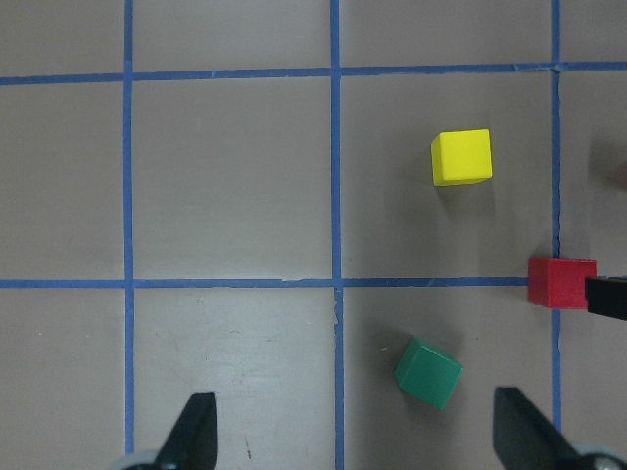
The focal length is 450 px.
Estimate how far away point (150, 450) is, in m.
0.519
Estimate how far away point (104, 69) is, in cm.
52.3
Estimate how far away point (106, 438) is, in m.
0.521
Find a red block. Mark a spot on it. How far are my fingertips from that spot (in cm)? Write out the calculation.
Where the fingertips would meet: at (351, 399), depth ≈ 16.0 cm
Red block: at (555, 279), depth ≈ 45.3 cm
Forward = object depth − fingertip depth = 45.3 − 16.0 = 29.3 cm
Right of the fingertips ≈ 22.7 cm
Down from the fingertips ≈ -1.3 cm
Distance = √(forward² + right² + down²) = √(29.3² + 22.7² + (-1.3)²) = 37.1 cm
